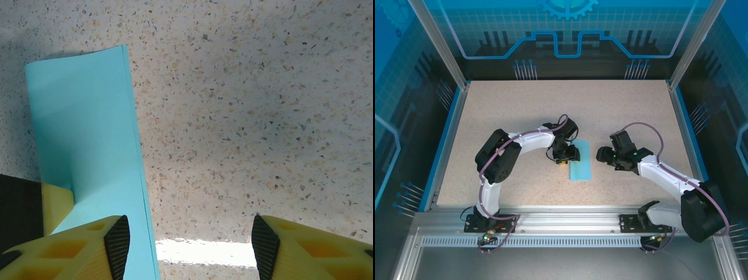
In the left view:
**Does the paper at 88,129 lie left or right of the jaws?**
Looks like left.

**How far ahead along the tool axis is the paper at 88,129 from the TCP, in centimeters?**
10.8 cm.

